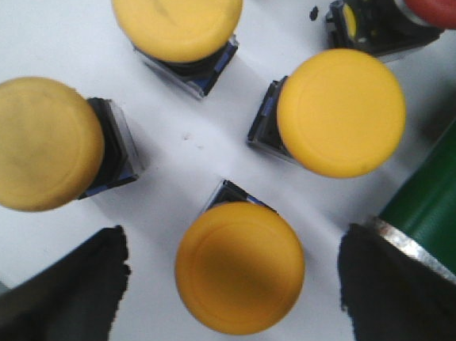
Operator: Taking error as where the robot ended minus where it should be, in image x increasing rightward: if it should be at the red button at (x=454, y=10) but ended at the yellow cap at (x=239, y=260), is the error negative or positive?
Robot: negative
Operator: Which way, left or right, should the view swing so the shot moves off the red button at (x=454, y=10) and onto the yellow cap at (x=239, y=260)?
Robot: left
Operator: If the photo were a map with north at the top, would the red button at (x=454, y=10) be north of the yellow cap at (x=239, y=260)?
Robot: yes
